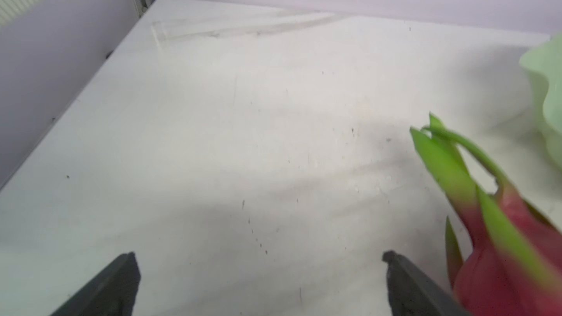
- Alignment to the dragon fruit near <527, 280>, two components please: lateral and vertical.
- Right: 11.7 centimeters and down: 2.3 centimeters
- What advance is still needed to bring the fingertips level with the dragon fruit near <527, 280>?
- 1.2 centimeters
